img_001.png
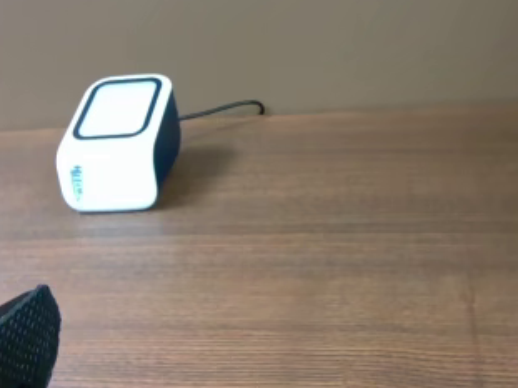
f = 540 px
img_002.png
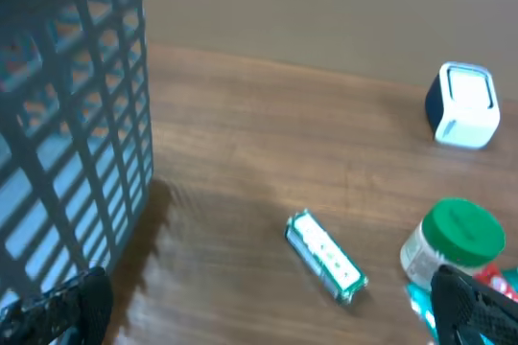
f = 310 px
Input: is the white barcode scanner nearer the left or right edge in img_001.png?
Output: Left
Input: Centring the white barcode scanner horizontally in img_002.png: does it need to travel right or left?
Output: Left
